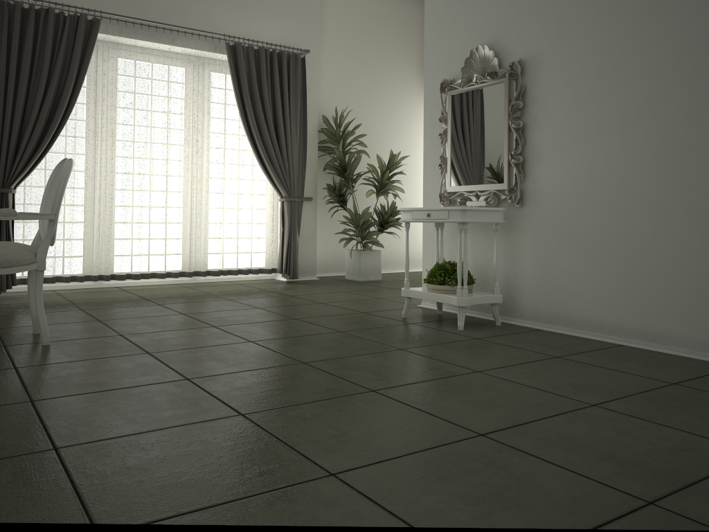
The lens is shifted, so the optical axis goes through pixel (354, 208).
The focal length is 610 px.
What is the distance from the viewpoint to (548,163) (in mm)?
4056

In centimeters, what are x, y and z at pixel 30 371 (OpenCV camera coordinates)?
(-148, 75, 280)

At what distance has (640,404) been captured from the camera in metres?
2.40

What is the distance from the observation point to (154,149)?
617 cm

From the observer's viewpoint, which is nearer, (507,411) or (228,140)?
(507,411)

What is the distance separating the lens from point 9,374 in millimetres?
2749

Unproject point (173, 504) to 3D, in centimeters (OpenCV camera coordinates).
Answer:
(-45, 73, 152)

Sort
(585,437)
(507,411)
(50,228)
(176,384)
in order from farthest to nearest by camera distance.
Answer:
(50,228) > (176,384) > (507,411) > (585,437)

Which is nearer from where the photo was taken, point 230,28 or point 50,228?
point 50,228

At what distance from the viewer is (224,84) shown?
6.59 meters

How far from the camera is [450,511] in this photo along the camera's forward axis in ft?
4.91

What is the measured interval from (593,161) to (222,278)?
4430 millimetres

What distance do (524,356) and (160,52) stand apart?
481cm

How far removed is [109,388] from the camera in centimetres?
253

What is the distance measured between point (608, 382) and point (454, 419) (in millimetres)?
943

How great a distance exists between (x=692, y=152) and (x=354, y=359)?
211 centimetres

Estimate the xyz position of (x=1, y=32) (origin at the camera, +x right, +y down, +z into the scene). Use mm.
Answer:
(-3054, -1523, 5292)

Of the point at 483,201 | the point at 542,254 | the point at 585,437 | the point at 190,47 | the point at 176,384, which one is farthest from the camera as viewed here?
the point at 190,47

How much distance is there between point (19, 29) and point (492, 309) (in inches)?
182

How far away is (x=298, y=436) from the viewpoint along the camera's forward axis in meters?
2.01

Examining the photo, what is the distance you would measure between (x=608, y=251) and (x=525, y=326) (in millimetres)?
803

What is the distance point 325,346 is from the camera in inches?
135

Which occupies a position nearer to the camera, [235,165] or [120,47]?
[120,47]
